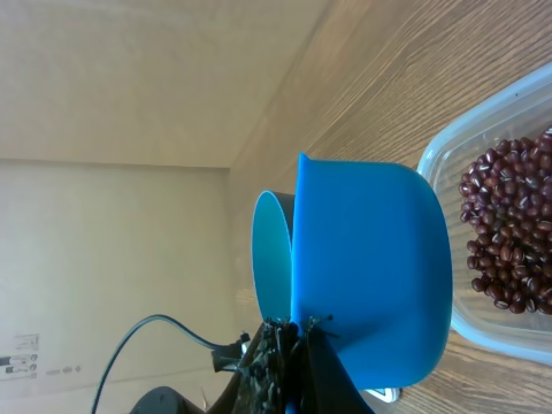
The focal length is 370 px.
[INFO] depth of the surface at (32, 114): 741 mm
[INFO] range to the surface at (464, 229): 226 mm
[INFO] lens-to-scoop located at (378, 265) distance: 99 mm
[INFO] sensor-to-surface at (4, 360) distance: 963 mm
[INFO] the scoop located at (378, 265) → the surface at (122, 55) length: 607 mm
[INFO] the surface at (73, 44) to the surface at (464, 229) straight line: 581 mm
